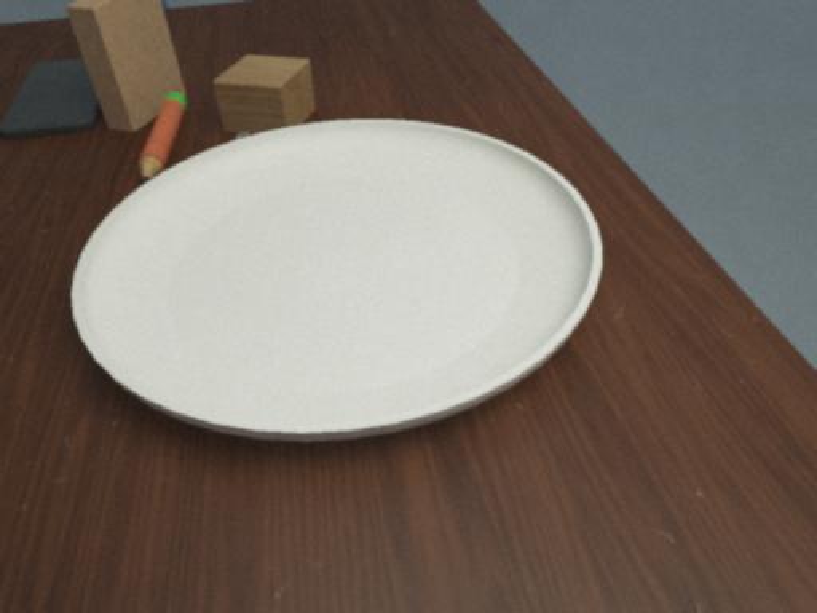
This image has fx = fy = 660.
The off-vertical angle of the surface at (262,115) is 0 degrees.
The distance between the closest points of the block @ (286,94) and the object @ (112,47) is 7 cm.
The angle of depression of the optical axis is 41 degrees.
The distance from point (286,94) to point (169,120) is 9 cm.
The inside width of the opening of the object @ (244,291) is 26 cm.
